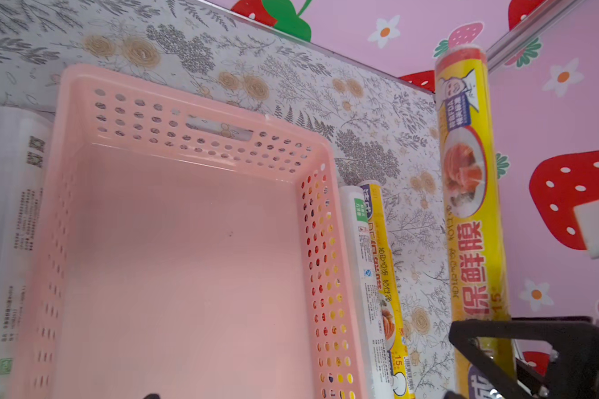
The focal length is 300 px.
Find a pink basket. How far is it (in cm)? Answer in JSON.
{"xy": [171, 303], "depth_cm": 28.7}
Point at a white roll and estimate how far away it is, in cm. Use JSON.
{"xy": [367, 298], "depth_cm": 35.1}
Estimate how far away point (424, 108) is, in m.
0.65
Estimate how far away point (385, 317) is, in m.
0.37
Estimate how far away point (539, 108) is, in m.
0.60
